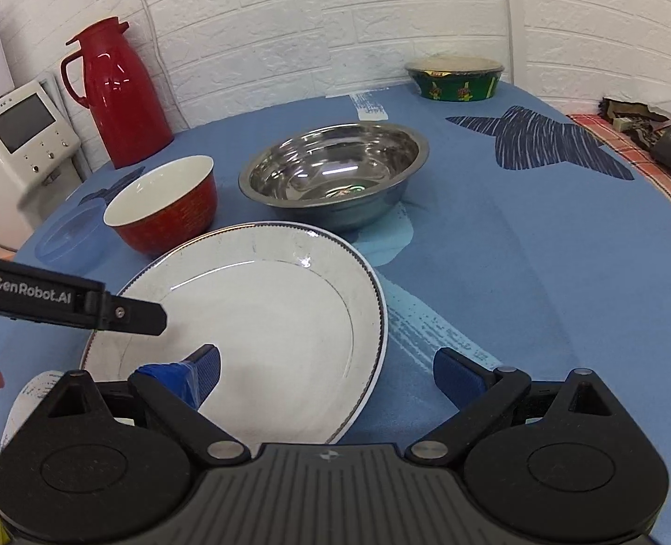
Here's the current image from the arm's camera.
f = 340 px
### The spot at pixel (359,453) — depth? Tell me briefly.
Seen from the camera, the spot at pixel (359,453) lies at a depth of 5.7 cm.

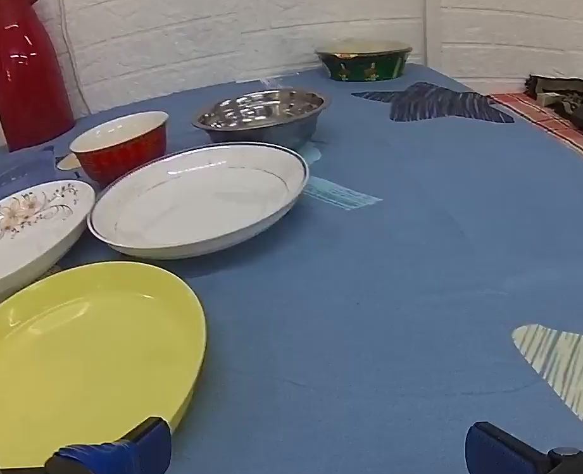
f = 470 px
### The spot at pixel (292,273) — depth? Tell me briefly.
Seen from the camera, the spot at pixel (292,273) lies at a depth of 30.5 cm.

